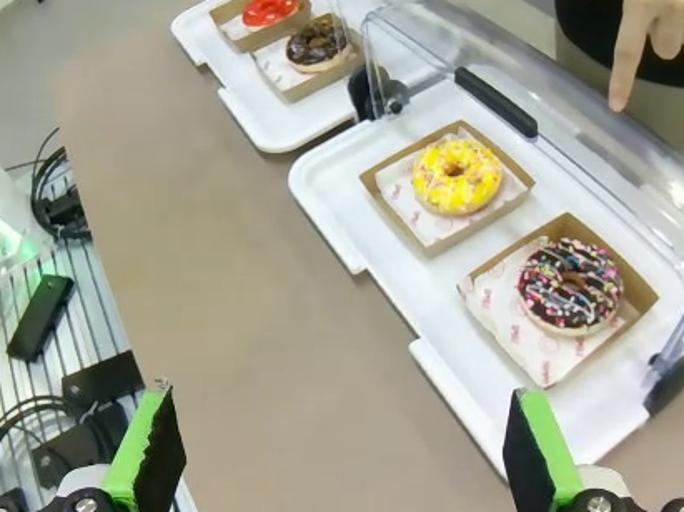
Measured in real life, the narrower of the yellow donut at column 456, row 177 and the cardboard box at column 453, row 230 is the yellow donut.
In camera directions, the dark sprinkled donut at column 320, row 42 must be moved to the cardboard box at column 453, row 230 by 13.6 cm to the right, 27.3 cm down and 22.1 cm back.
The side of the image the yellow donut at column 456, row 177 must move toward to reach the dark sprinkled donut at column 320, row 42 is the left.
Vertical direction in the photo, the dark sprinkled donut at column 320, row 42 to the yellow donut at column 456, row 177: down.
